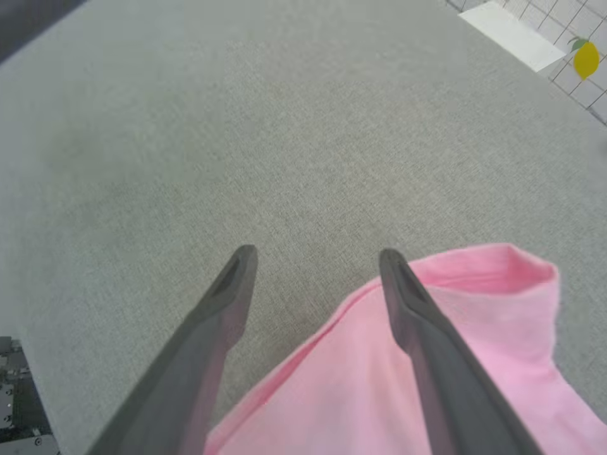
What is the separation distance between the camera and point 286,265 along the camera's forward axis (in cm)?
19.8

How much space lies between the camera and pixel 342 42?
285 millimetres

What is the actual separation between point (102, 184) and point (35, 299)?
0.089 metres

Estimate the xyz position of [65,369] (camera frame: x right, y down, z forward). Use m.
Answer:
(-0.144, 0.086, 0.185)

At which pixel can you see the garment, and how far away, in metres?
[501,328], 0.179 metres

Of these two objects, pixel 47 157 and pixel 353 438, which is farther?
pixel 47 157

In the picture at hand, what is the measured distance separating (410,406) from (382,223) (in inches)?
4.22

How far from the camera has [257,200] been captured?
0.216 meters

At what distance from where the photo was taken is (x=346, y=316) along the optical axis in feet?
0.607

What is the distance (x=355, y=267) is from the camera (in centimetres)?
19.7

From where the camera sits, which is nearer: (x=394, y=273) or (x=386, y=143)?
(x=394, y=273)

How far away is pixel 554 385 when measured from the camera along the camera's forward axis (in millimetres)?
169

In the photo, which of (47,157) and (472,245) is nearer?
(472,245)

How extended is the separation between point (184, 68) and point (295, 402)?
0.273 m

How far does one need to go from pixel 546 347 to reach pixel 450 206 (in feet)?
0.329

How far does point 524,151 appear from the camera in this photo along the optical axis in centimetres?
24.1

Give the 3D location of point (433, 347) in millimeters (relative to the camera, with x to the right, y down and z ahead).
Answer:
(30, 28, 72)

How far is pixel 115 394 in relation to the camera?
7.00 inches
